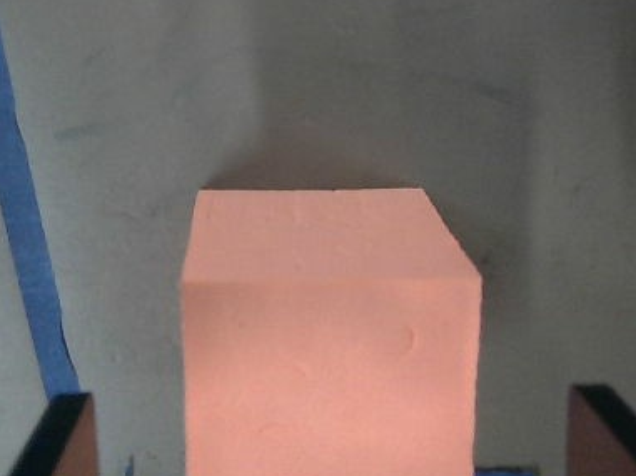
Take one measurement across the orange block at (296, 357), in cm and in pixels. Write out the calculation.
Physical size ≈ 5.9 cm
Edge pixels: (184, 357), (476, 357)
Size in pixels = 476 − 184 = 292 px
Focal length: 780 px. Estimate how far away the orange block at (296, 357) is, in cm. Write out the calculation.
Depth = focal length × physical size / size in pixels = 780 × 5.9 / 292 = 15.8 cm
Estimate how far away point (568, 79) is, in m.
0.204
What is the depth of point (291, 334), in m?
0.157
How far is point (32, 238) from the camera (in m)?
0.211
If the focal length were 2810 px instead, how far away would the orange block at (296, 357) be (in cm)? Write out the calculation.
Depth = focal length × physical size / size in pixels = 2810 × 5.9 / 292 = 56.8 cm
